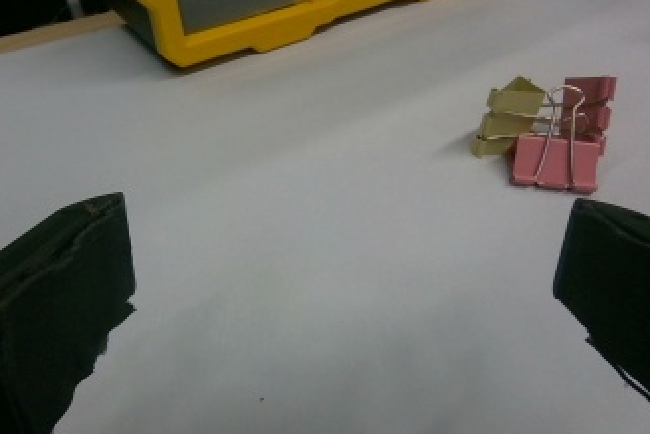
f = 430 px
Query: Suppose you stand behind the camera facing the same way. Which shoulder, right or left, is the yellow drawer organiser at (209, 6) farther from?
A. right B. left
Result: A
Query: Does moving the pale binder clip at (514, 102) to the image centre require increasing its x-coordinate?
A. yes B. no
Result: B
